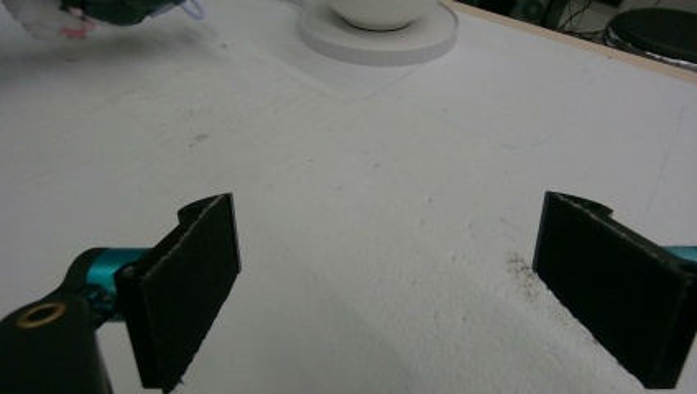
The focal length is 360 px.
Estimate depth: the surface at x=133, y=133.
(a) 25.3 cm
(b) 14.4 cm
a

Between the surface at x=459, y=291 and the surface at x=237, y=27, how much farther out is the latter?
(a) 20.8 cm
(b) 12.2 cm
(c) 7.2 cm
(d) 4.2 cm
a

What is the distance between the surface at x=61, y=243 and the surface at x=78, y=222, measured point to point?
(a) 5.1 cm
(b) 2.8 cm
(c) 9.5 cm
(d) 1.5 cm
d

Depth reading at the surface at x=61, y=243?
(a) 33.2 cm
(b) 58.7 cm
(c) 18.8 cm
c

